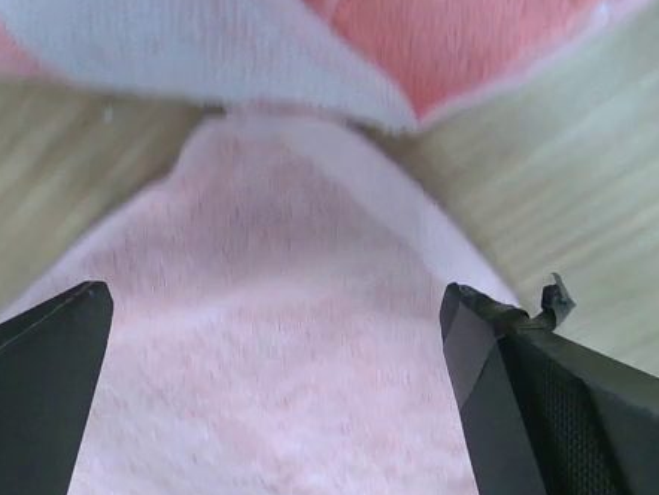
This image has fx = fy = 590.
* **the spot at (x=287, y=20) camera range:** 0.123m
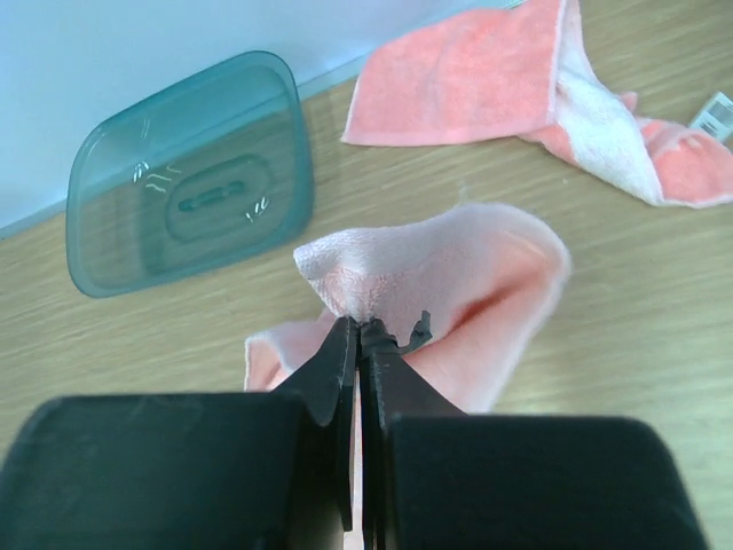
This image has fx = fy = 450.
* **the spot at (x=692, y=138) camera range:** 0.384m
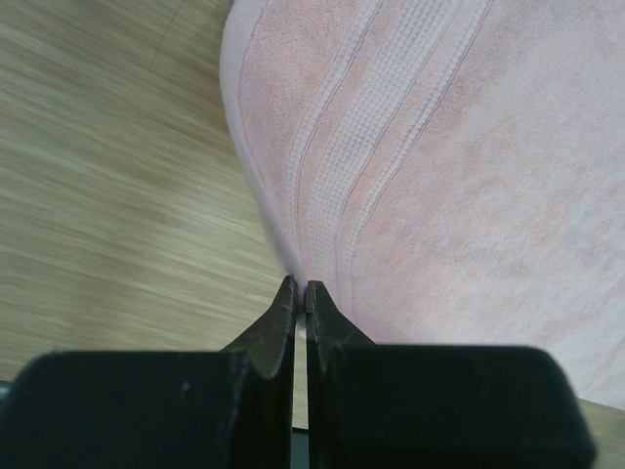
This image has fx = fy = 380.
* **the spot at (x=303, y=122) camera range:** 0.233m
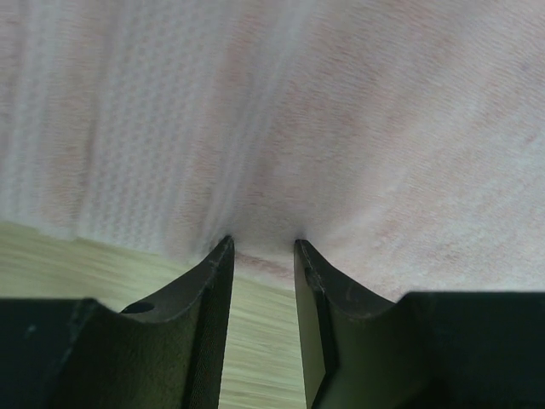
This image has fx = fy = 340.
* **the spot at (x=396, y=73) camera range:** 0.123m
